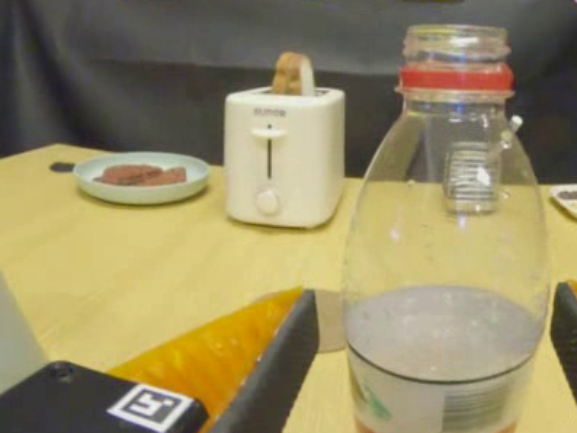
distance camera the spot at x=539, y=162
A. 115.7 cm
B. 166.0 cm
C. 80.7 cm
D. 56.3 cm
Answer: C.
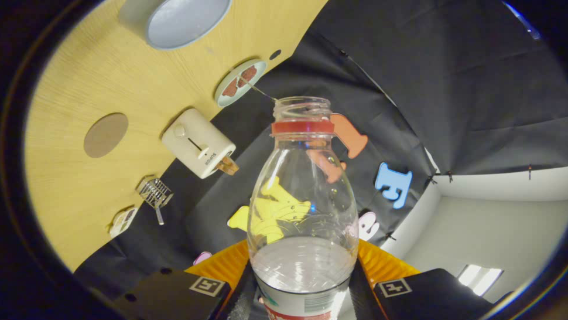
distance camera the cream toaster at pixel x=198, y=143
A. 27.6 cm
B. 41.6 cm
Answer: B.
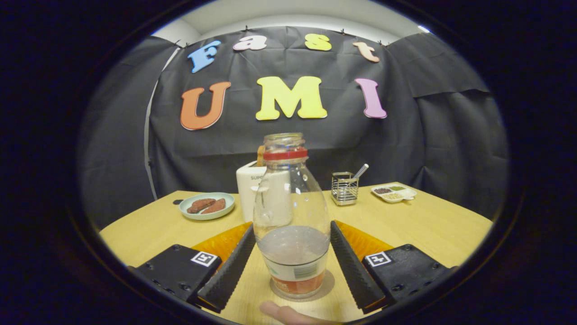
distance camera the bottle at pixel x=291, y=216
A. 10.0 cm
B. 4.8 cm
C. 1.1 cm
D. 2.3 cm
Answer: A.
